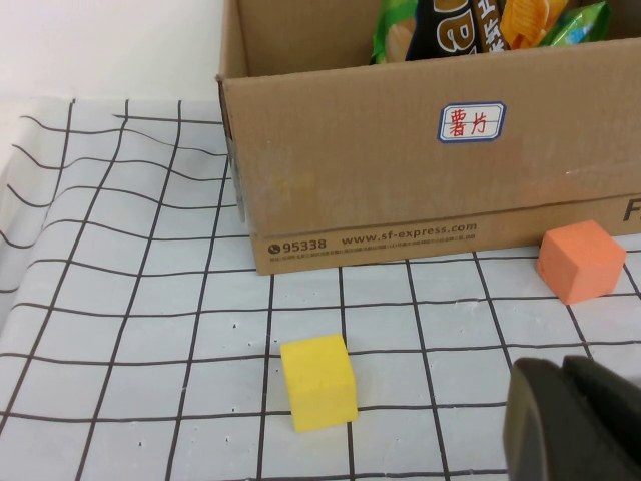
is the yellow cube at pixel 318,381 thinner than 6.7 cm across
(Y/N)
Y
